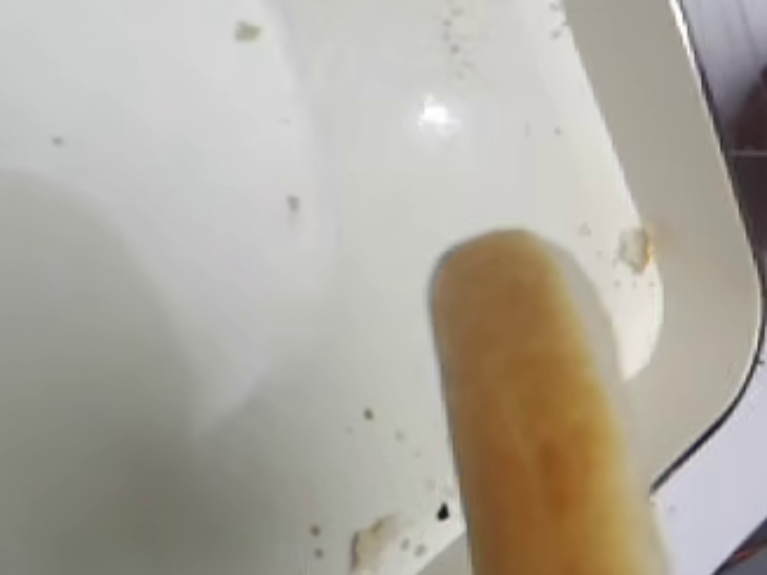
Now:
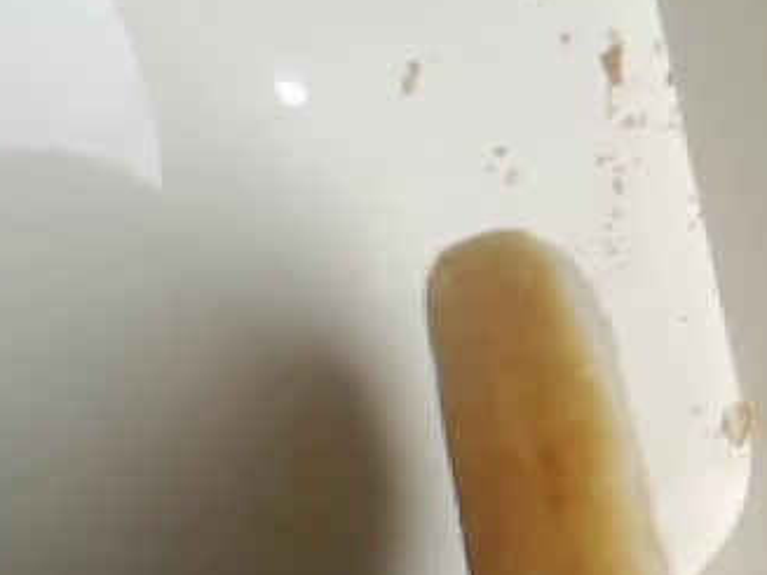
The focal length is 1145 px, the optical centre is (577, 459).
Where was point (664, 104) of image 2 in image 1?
out of view
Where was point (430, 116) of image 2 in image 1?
out of view
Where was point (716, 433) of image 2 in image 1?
[613, 258]
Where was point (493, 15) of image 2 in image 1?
out of view
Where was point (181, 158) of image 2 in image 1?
out of view
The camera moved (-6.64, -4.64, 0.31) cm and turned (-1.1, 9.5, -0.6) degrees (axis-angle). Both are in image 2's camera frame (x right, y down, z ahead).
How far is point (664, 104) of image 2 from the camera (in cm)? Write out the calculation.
Same point in image 1: out of view, so can't triangulate
Estimated depth ≈ 21.7 cm
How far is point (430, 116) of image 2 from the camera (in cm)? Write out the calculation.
Same point in image 1: out of view, so can't triangulate
Estimated depth ≈ 17.3 cm
